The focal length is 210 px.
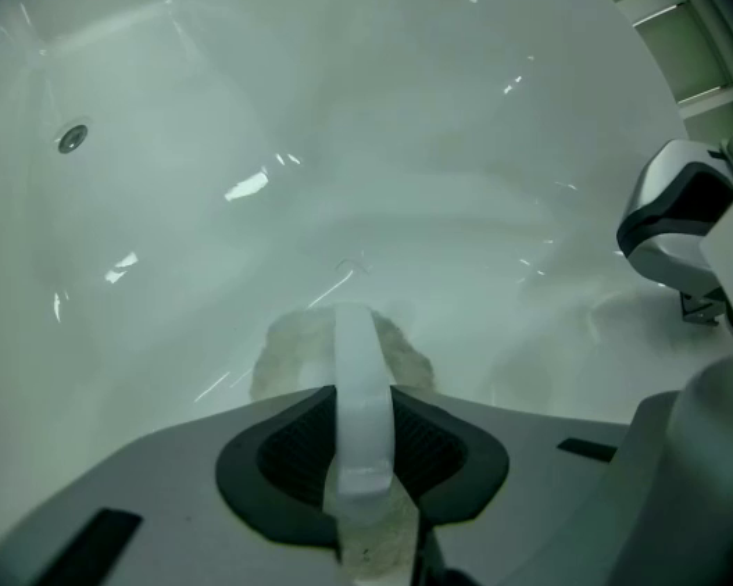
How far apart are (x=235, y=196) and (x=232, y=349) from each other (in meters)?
0.21

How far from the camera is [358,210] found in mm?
298

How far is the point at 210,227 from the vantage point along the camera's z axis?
235 millimetres

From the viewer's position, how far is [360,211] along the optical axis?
0.976 ft

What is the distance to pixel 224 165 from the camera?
0.25m

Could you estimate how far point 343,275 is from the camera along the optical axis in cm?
29.5

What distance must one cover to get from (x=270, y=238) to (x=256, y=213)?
0.04 meters

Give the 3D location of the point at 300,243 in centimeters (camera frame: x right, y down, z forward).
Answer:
(-9.6, -7.2, 29.2)

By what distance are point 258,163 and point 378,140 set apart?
0.19 m

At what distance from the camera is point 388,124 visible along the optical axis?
0.22 metres

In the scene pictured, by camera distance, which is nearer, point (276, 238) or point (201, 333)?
point (201, 333)

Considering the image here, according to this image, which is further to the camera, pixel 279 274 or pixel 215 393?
pixel 279 274

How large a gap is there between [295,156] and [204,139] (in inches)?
6.12

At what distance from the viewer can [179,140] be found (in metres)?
0.21

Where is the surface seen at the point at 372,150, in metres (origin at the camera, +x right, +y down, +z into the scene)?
(0.010, -0.192, 0.250)

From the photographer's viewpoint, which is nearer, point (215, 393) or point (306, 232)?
point (215, 393)

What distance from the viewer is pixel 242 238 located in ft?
0.84

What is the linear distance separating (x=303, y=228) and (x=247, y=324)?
0.518 ft

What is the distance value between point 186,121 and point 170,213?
0.18 meters

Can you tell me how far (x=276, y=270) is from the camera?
0.897ft

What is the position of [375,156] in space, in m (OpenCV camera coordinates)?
(0.014, -0.185, 0.254)
